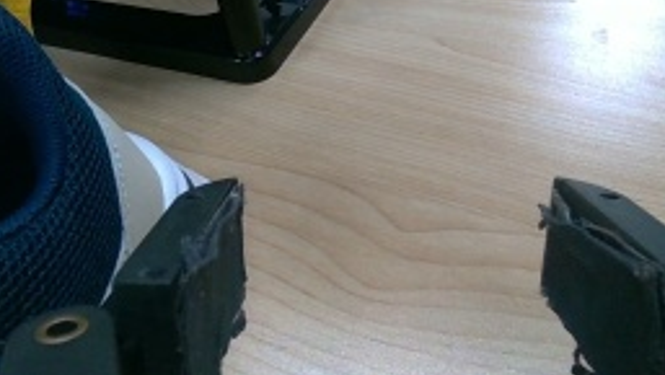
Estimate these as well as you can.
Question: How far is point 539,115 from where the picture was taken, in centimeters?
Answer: ~22.4 centimeters

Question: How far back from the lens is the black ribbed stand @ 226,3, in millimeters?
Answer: ~233 millimeters

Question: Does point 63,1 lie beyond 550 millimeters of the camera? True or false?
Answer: false

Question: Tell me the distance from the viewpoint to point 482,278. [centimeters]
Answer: ~17.9 centimeters

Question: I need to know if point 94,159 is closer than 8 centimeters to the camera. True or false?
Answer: false

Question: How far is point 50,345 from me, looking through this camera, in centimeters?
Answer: ~6.4 centimeters

